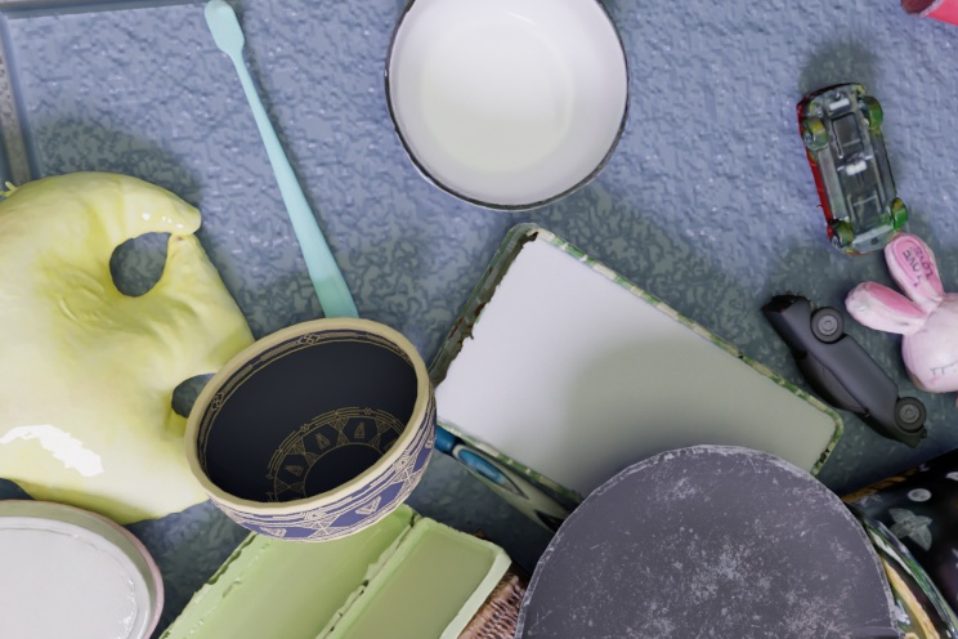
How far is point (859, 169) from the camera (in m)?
0.61
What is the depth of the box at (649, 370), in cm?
62.1
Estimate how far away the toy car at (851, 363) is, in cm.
64.4
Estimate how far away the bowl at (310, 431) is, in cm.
55.3
